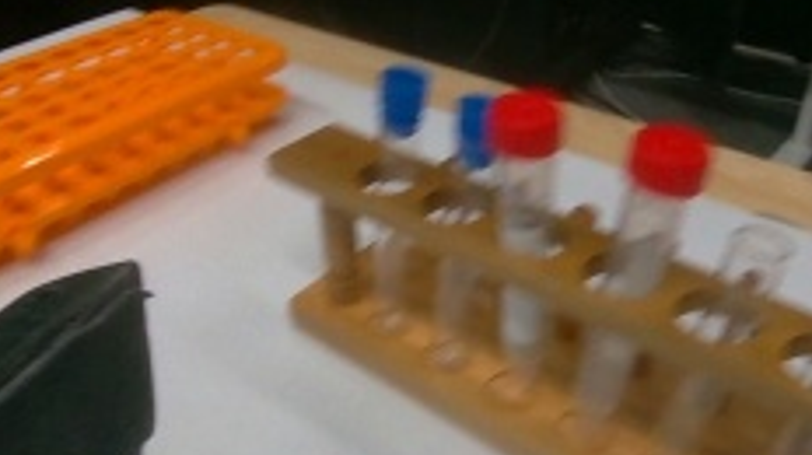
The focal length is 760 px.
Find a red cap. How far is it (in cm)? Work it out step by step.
Pixel: (670, 148)
Edge pixels: (631, 159), (708, 159)
Size in the image = 708 - 631 = 77 px
Real size: about 1.8 cm
Depth = focal length * real size / size in the image = 760 * 1.8 / 77 = 17.8 cm
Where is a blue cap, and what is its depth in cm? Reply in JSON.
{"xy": [404, 82], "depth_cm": 23.9}
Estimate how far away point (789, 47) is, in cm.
204.1
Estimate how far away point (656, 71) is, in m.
2.081
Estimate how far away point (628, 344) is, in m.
0.229
